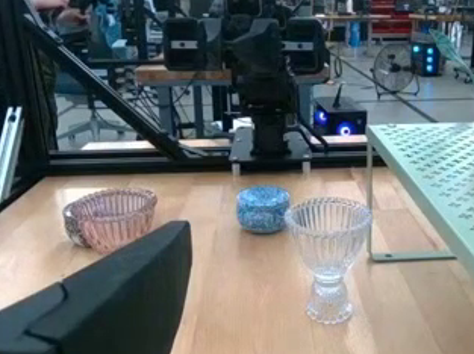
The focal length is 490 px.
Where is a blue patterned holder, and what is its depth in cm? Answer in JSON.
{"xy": [261, 200], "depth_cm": 54.7}
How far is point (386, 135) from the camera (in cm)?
43.7
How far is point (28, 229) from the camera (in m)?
0.57
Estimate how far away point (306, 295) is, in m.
0.44
